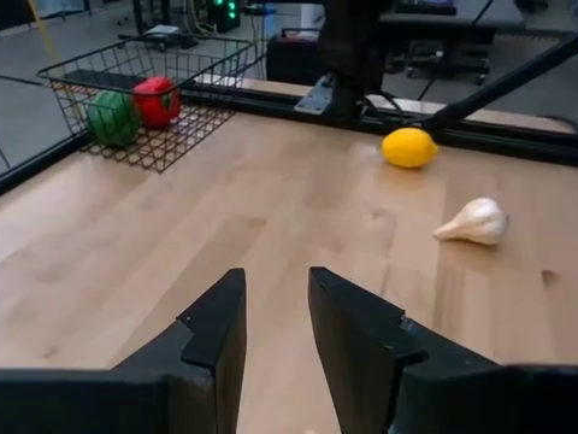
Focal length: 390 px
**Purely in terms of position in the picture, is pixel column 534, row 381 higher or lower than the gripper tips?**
Lower.

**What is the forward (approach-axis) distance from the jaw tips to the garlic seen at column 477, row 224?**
281 millimetres.

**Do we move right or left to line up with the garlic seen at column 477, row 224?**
Right.

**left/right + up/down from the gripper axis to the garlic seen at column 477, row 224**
238 millimetres right, 85 millimetres down.

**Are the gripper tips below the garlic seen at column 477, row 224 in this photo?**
Yes.

